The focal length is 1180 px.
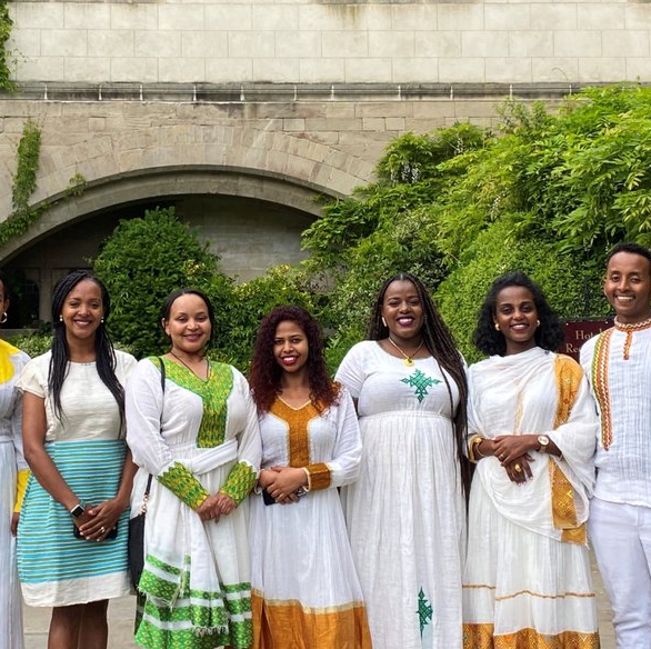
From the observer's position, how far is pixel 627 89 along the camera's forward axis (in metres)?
12.9

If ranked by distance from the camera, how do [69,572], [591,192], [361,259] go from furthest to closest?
[361,259] > [591,192] > [69,572]

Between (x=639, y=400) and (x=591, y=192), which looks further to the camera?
(x=591, y=192)

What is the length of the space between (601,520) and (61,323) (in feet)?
7.13

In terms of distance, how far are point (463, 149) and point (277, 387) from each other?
10591mm

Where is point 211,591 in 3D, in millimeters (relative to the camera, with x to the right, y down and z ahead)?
(-399, 932, 4121)

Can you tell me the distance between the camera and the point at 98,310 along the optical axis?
4228mm

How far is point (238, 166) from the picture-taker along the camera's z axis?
14853mm

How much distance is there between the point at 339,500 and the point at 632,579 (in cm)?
116

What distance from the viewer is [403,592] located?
4422 millimetres

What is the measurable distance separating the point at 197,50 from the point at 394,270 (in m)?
3.96

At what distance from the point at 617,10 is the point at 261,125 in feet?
15.5

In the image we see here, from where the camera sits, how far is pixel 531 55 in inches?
597

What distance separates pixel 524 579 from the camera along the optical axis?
14.6 feet

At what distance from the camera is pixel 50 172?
1459 cm

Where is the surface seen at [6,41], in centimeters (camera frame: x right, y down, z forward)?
(-399, -354, 1449)

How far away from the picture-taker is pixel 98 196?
14861 mm

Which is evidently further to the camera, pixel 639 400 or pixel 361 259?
pixel 361 259

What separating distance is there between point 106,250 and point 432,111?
4.47 meters

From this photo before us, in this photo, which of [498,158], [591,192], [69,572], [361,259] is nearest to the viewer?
[69,572]

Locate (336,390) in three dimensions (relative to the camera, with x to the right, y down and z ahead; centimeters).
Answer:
(4, 25, 443)

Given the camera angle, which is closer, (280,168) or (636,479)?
(636,479)

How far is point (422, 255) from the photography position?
1319 centimetres
